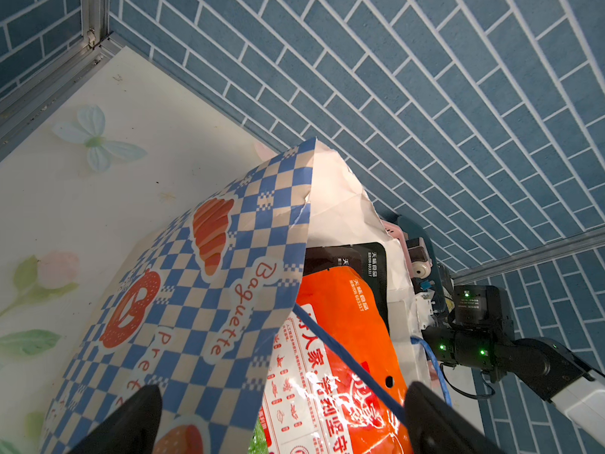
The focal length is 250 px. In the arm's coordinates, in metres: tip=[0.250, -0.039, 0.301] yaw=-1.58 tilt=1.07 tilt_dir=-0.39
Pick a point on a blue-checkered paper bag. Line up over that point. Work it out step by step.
Blue-checkered paper bag: pixel (223, 241)
Where the gripper would land: (145, 385)
Error right in the image ≈ -0.004 m
Error up in the image ≈ 0.085 m
Image right, in the arm's axes = (cos(yaw), sin(yaw)) = (cos(-1.58), sin(-1.58)) = (-0.009, -1.000)
Image up, in the arm's axes = (-sin(yaw), cos(yaw)) = (1.000, -0.009)
Move = error right * image right + error up * image up = -0.004 * (-0.009, -1.000) + 0.085 * (1.000, -0.009) = (0.085, 0.003) m
New position = tip + move = (0.250, -0.039) + (0.085, 0.003) = (0.335, -0.036) m
Length of the move = sqrt(0.085^2 + 0.003^2) = 0.085 m
Lined up before moving (within 0.02 m)? 0.085 >= 0.02, so no
